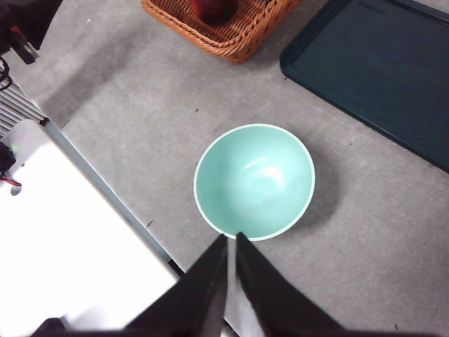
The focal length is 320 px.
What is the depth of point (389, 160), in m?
0.330
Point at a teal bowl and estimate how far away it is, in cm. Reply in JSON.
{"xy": [255, 180], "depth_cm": 36.0}
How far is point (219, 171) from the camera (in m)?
0.355
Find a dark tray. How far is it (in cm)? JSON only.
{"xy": [379, 69], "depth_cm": 36.5}
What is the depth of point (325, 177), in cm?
34.3
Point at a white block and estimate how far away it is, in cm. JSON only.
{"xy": [62, 238], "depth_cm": 40.6}
